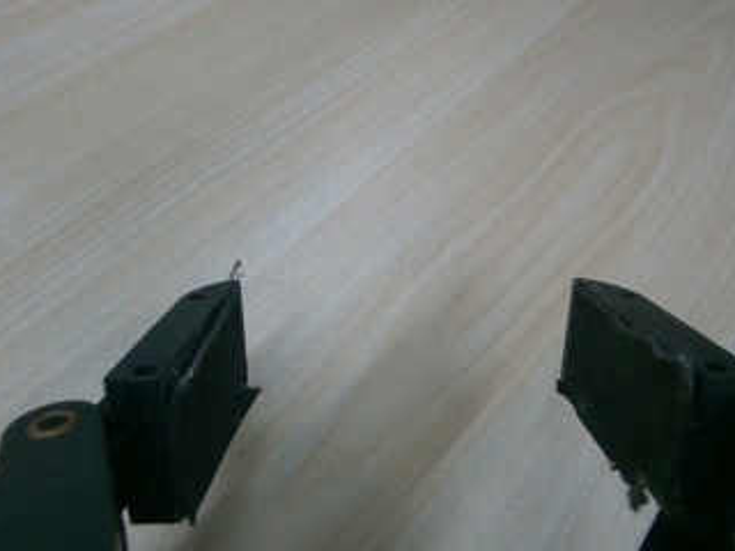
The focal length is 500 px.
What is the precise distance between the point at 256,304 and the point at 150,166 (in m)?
0.048

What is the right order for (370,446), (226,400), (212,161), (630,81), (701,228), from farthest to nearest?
(630,81) > (701,228) > (212,161) > (370,446) > (226,400)

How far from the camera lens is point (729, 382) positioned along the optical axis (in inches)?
2.42

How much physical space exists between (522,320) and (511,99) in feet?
0.255

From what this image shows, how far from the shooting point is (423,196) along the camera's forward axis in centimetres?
14.3

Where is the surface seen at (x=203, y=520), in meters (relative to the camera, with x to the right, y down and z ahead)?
(-0.034, 0.050, 0.101)

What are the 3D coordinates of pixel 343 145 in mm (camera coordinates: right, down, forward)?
(-7, -38, 145)

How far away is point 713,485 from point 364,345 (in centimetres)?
7.4

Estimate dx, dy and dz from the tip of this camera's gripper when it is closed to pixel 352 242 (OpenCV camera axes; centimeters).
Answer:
(-1.4, -1.6, 2.0)

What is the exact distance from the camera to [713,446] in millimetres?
64

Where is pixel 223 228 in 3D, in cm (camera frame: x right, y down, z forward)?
(-3.7, -1.2, 12.8)

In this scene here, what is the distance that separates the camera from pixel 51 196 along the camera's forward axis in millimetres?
124

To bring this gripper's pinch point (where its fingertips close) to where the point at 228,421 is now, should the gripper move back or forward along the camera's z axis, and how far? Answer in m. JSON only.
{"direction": "back", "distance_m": 0.028}

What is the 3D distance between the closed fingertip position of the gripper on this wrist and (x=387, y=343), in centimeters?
1.4

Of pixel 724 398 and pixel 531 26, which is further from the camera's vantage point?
pixel 531 26

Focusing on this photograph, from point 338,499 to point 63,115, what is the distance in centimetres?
12.2

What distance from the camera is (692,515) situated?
67mm

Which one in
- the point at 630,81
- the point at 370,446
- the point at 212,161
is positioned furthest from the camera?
the point at 630,81

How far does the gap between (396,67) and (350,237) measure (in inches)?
2.58

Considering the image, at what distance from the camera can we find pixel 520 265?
0.457 feet

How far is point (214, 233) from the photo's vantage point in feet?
0.417

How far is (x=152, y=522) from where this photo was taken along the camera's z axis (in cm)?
6.6

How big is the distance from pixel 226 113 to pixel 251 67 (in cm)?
1.9

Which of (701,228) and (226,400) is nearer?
(226,400)

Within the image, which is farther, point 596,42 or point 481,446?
point 596,42

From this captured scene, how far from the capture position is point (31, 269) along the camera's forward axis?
0.379 feet

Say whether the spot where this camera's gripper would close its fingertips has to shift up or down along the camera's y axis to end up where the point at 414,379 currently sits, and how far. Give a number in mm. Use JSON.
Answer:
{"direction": "down", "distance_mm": 18}
